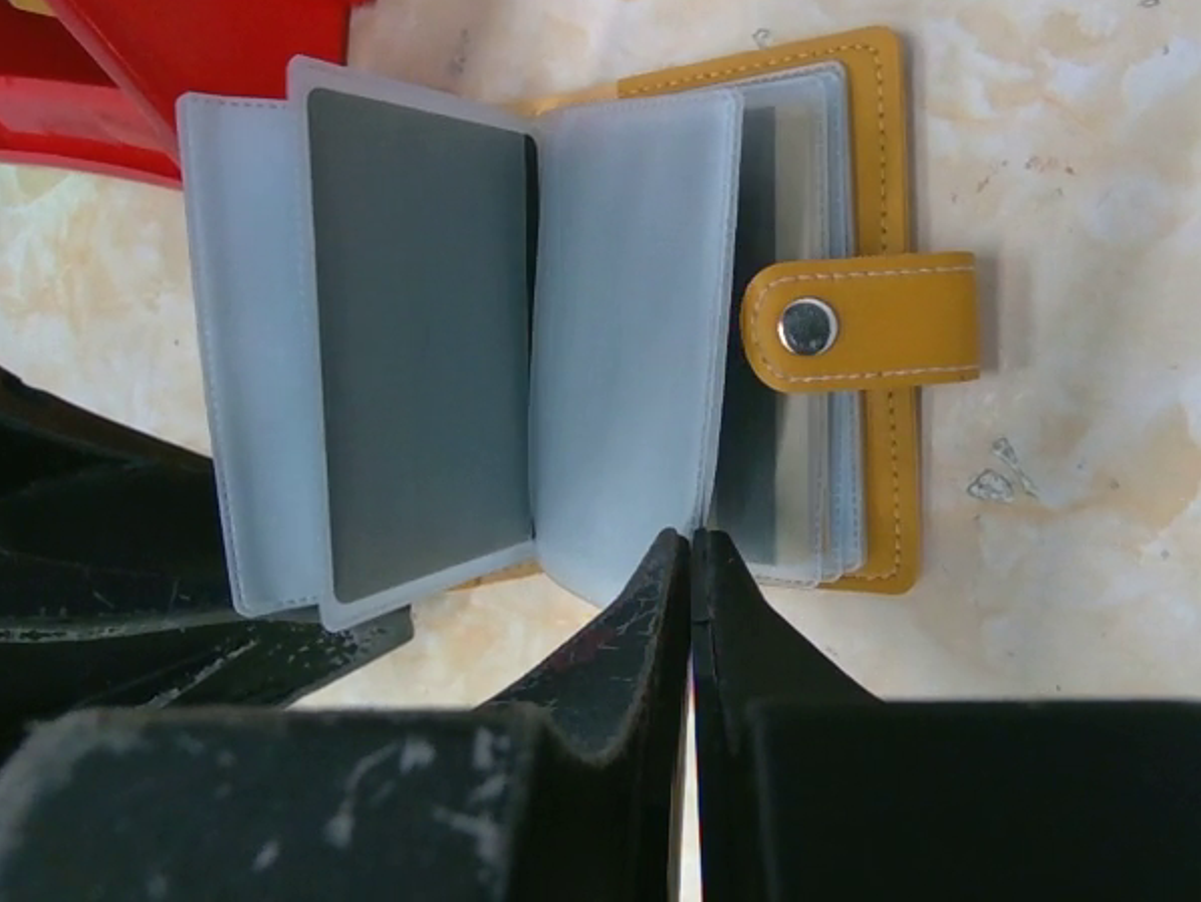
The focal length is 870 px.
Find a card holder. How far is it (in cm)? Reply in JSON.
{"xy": [497, 280], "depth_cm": 16.7}
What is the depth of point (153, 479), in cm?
18.2
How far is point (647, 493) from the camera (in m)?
0.154
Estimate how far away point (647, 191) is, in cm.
14.9
